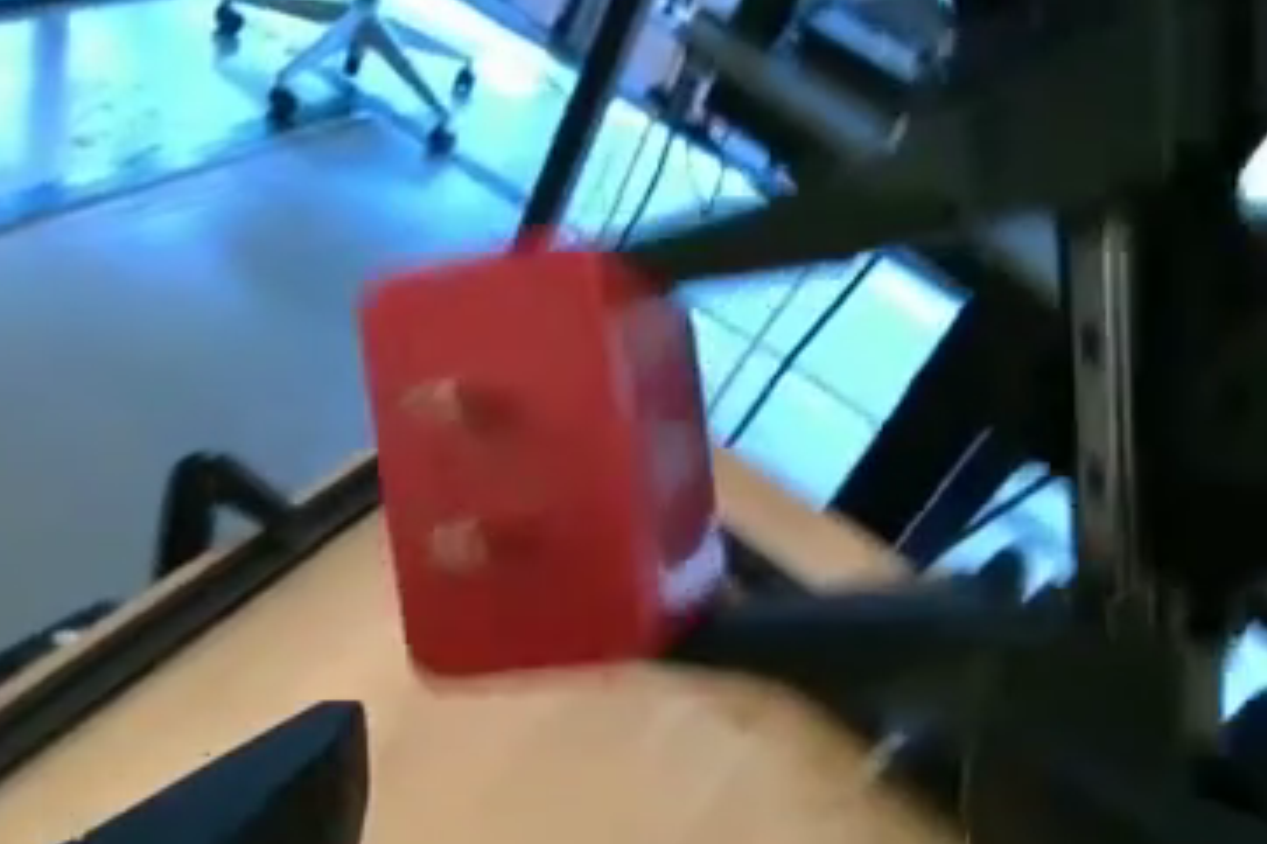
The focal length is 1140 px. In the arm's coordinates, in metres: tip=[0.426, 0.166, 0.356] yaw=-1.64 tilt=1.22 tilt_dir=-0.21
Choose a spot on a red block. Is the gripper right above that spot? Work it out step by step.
Red block: at (533, 383)
Going straight down, the gripper lands: below the picture
Offset right in the picture ≈ -0.015 m
Offset up in the picture ≈ 0.056 m
Picture right, in the arm's axes = (cos(yaw), sin(yaw)) = (cos(-1.64), sin(-1.64)) = (-0.069, -0.998)
Picture up, in the arm's axes = (-sin(yaw), cos(yaw)) = (0.998, -0.069)
Move = offset right × picture right + offset up × picture up = -0.015 × (-0.069, -0.998) + 0.056 × (0.998, -0.069) = (0.057, 0.011) m
New position = tip + move = (0.426, 0.166) + (0.057, 0.011) = (0.483, 0.177) m
Distance to move = √(0.057² + 0.011²) = 0.058 m
Lined up (within 0.02 m)? 0.058 ≥ 0.02, so no
